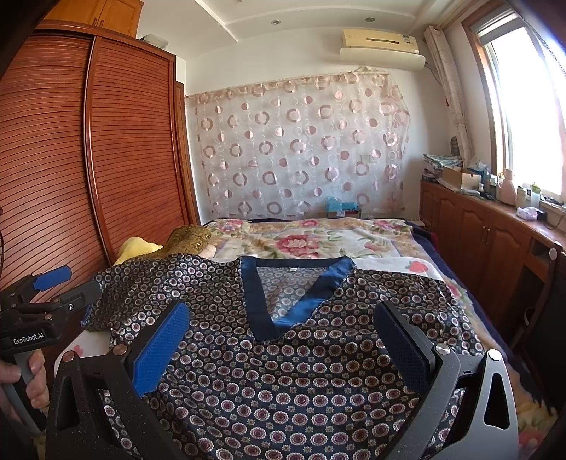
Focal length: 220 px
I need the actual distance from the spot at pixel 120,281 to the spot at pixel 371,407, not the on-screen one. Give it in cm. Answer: 48.8
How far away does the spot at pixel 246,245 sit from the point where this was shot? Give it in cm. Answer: 123.9
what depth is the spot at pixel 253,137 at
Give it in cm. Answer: 200.5
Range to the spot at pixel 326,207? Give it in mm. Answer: 2129
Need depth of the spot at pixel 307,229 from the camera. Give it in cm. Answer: 138.9
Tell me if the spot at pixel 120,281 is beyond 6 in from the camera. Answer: yes
